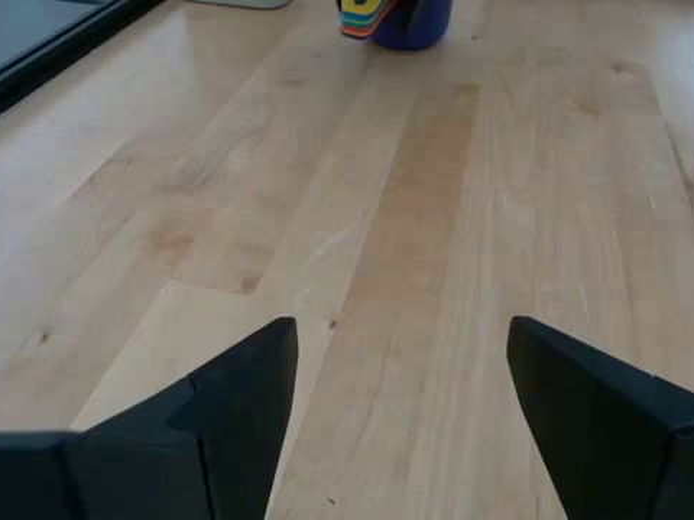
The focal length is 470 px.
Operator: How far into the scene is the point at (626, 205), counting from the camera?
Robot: 11.2 in.
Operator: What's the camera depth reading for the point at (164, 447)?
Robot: 2.2 in.
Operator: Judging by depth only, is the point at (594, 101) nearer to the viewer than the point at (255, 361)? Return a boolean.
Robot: False
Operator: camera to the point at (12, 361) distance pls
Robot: 8.6 in.
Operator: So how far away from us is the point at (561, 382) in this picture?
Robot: 3.2 in.
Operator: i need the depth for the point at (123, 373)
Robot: 8.4 in.
